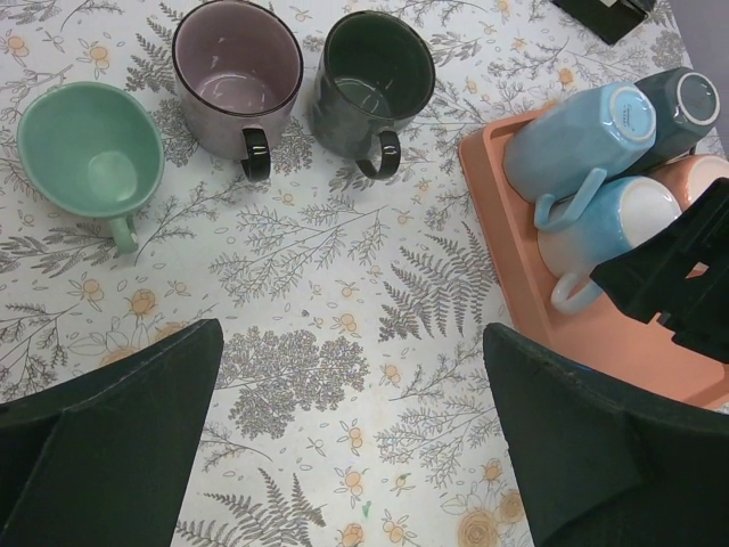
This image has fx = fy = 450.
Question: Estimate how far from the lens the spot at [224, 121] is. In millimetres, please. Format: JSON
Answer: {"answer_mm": 308}

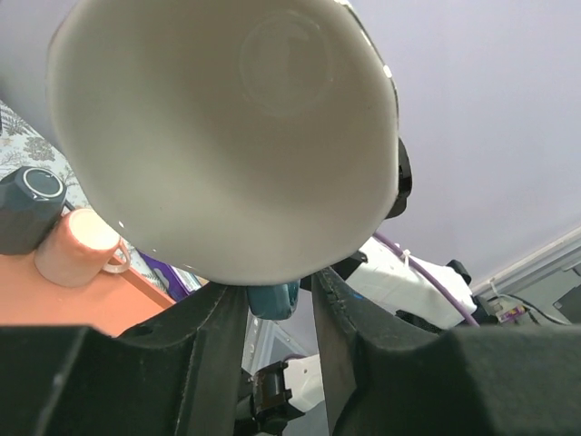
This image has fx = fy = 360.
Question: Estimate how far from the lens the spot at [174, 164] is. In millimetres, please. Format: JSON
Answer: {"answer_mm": 103}

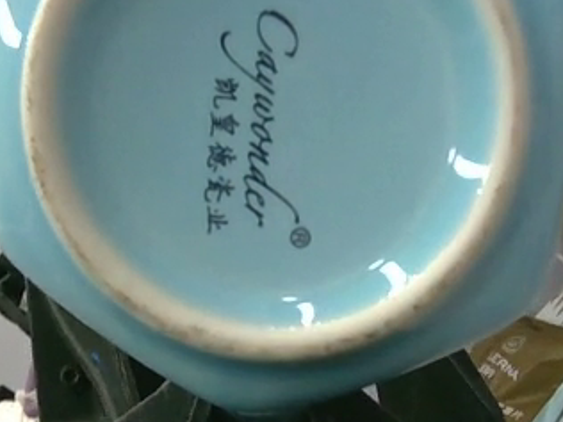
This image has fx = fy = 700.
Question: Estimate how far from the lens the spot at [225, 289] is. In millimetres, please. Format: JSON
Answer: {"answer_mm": 66}

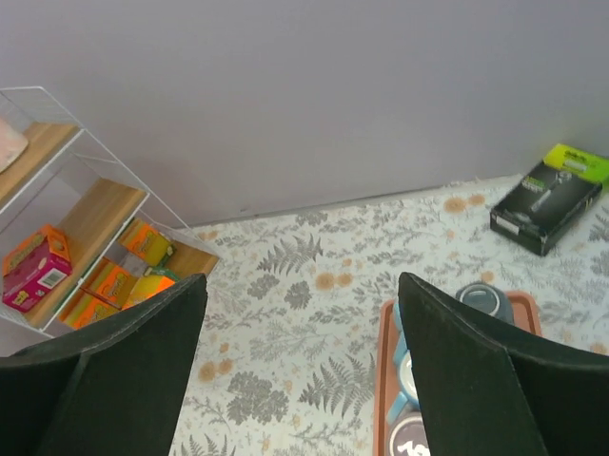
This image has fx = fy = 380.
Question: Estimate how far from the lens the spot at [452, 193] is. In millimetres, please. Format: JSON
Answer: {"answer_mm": 739}

